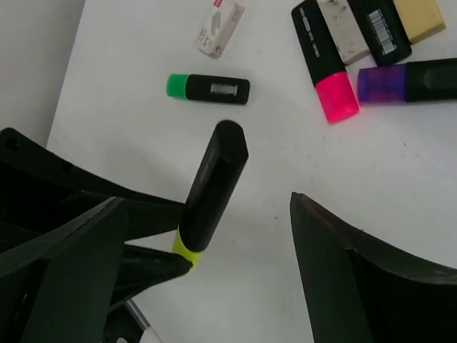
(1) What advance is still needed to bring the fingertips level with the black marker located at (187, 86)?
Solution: About 217 mm.
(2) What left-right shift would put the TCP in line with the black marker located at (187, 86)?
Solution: Left: 28 mm.
